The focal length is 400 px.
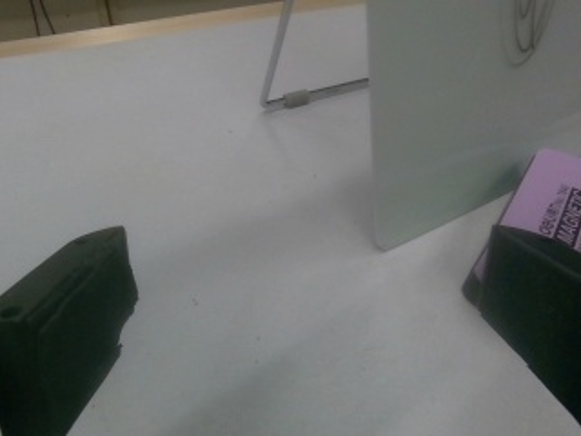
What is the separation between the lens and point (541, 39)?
211 millimetres

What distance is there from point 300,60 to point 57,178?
0.230 m

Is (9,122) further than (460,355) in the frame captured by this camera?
Yes

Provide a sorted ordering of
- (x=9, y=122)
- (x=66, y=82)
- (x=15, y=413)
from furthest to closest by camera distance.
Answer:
1. (x=66, y=82)
2. (x=9, y=122)
3. (x=15, y=413)

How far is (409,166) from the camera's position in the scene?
0.621 ft

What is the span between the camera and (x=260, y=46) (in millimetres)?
368

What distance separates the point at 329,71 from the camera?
1.131 feet

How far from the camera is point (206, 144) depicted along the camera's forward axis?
256 mm

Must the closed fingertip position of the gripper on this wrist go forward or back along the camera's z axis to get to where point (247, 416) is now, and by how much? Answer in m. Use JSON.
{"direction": "forward", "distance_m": 0.025}

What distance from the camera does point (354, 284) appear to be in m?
0.185

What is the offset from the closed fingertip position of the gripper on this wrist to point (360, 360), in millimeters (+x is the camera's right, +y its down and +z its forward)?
(25, 49, 45)

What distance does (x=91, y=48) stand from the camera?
342 mm

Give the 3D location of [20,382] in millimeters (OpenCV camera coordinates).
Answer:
(-41, 25, 58)

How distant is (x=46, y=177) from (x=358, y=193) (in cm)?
18.2

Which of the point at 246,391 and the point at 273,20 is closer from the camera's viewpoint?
the point at 246,391

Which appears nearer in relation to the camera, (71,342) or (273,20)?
(71,342)

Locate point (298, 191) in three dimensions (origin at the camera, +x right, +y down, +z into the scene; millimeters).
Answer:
(4, -15, 230)

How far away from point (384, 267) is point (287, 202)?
0.209 ft

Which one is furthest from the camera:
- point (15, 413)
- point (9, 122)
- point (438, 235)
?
point (9, 122)

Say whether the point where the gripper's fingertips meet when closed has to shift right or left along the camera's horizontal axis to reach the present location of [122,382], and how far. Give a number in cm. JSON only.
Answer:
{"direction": "left", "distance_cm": 6.5}

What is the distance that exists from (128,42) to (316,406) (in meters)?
0.350

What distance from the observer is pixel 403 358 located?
16.1 cm

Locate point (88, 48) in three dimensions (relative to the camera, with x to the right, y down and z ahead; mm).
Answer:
(-182, -152, 341)

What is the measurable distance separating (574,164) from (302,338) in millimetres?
177

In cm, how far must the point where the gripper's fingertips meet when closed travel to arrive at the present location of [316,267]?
7.9

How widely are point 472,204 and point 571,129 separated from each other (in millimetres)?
93

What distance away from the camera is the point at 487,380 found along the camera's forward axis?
158 millimetres
